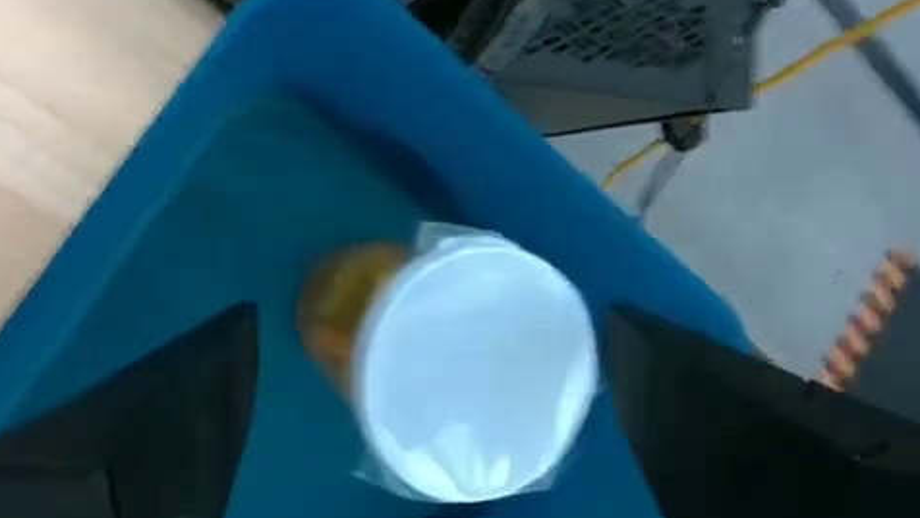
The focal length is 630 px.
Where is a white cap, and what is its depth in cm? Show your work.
Position in the image: (453, 358)
Opposite edges: (410, 498), (532, 254)
Span in the image = sqrt((532 - 410)**2 + (498 - 254)**2) = 273 px
True span ~ 4.6 cm
Distance = focal length * true span / span in the image = 630 * 4.6 / 273 = 10.6 cm
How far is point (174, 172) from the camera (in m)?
0.147
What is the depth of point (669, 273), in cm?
11.9
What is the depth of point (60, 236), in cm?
14.4
